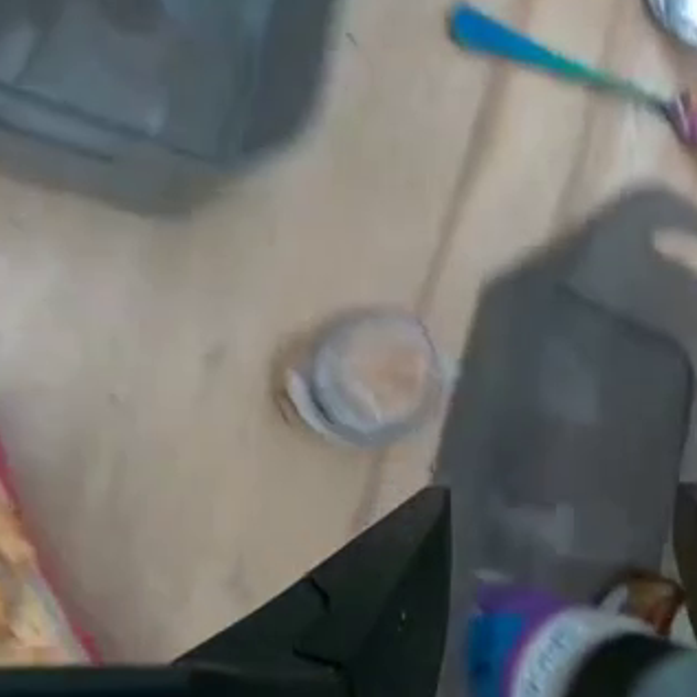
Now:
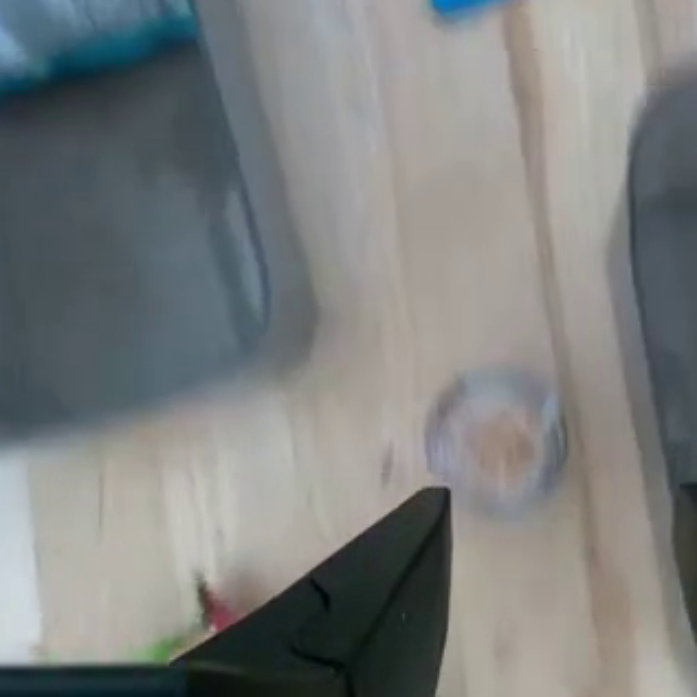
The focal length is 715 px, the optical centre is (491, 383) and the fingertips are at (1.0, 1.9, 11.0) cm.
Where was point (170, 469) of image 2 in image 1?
out of view
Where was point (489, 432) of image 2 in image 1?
[393, 353]
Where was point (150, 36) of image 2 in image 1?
out of view
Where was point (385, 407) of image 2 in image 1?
[246, 300]
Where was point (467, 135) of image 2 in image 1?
[422, 133]
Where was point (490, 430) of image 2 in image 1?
[401, 353]
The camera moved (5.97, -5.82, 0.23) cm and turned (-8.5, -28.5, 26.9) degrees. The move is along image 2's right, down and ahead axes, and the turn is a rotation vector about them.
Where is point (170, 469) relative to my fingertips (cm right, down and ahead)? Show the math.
Same point in image 1: out of view, so can't triangulate
Depth ≈ 24.0 cm
Right of the camera = (x - centre x) · depth / focal length = (170 - 491) · 24.0 / 715 = -10.8 cm
Down from the camera = (y - centre y) · depth / focal length = (469 - 383) · 24.0 / 715 = 2.9 cm
Offset = (right, down, depth) - fingertips = (-10.8, 2.9, 24.0) - (1.0, 1.9, 11.0) = (-11.8, 1.0, 13.0) cm
Is that point where the fingertips would close? no
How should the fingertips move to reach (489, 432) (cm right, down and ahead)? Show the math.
Same point in image 1: (393, 353)
Lens distortion: small
Without the rotation = (393, 353) rotated by (8.5, 28.5, -26.9) degrees = (719, 206)
Parallax in x = 719 - 489 = 230 px
Pixels from centre = 719 - 491 = 228 px
Depth = (focal length · move right - pixels from centre · move ahead) / parallax = (715 · 5.97 - 228 · 0.23) / 230 = (4268.55 - 52.44) / 230 = 4216.11 / 230 = 18.3 cm
Right of the camera = (x - centre x) · depth / focal length = (489 - 491) · 18.3 / 715 = -0.1 cm
Down from the camera = (y - centre y) · depth / focal length = (432 - 383) · 18.3 / 715 = 1.3 cm
Offset = (right, down, depth) - fingertips = (-0.1, 1.3, 18.3) - (1.0, 1.9, 11.0) = (-1.1, -0.6, 7.3) cm
Is that point where the fingertips would close? no
